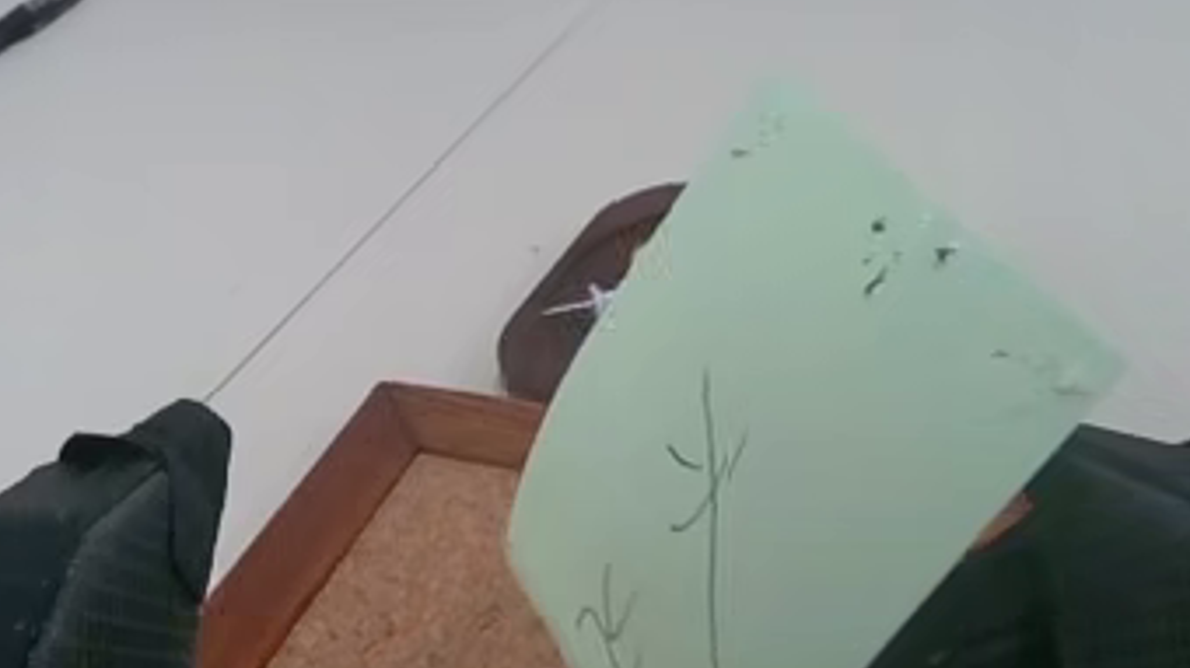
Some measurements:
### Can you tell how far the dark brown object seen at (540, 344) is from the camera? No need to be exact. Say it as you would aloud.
thirty centimetres

